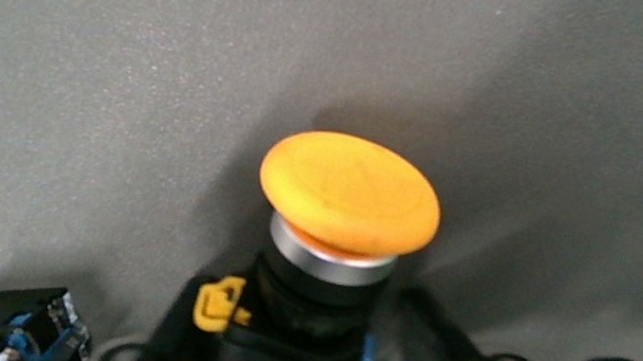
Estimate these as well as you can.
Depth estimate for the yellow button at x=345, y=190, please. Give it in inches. ~4.1 inches
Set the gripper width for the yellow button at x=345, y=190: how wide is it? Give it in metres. ~0.037 metres
